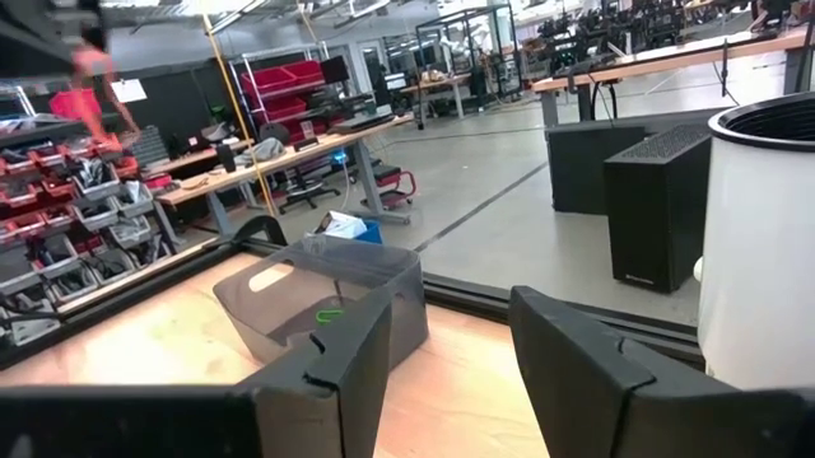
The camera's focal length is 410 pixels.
From the gripper's perspective, how far above or below its aim is the white cylinder located at (757,305)? Report lengths in cm. Leave out the unit. Count down as positive.

+1.1

side-to-side offset of the white cylinder located at (757,305) from fingertips
Report lengths in cm. Leave out the unit. Use signs: + is right.

+9.9

Looking down the gripper's axis, how far ahead of the tips is the bin located at (312,280)? Report lengths in cm. Leave out the unit.

35.1

From the tips of the fingers, how far forward along the approach axis is the white cylinder located at (757,305)? Report lengths in cm. Leave out the unit.

1.7

